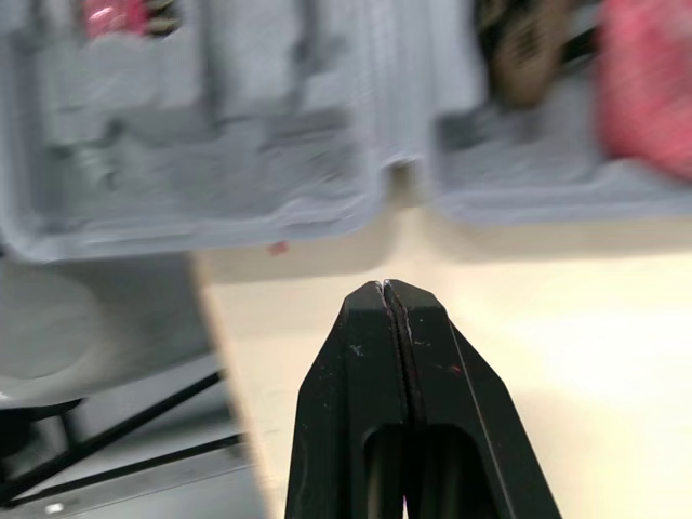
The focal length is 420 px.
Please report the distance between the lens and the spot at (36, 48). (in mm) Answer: Somewhere near 131 mm.
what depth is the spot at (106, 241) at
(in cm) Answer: Roughly 13.4 cm from the viewpoint.
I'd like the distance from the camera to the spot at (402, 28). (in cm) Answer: Estimated at 12.1 cm.
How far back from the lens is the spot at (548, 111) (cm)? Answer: 11.8 cm or so.
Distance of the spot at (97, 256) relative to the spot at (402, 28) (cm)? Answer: approx 11.6 cm
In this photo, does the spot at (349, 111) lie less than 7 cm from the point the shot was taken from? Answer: No
